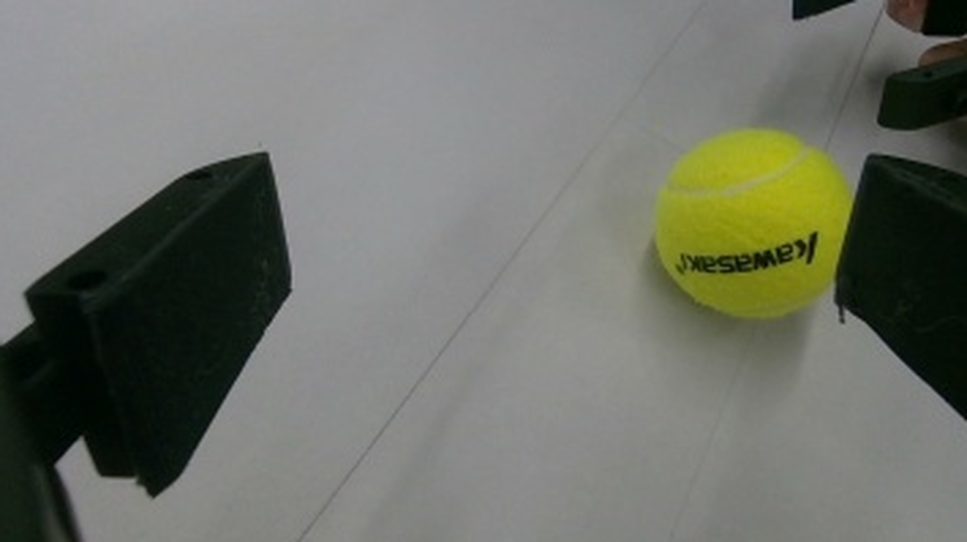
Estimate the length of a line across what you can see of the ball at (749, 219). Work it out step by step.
Real span: about 6.3 cm
Opposite edges: (731, 313), (768, 129)
Span in the image = sqrt((768 - 731)^2 + (313 - 129)^2) = 188 px
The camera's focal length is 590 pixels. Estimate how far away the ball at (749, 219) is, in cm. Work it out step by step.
Depth = focal length * real span / span in the image = 590 * 6.3 / 188 = 19.8 cm
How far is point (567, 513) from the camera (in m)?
0.179
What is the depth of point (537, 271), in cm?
22.4
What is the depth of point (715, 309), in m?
0.207
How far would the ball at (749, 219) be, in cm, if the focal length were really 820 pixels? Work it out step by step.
Depth = focal length * real span / span in the image = 820 * 6.3 / 188 = 27.5 cm
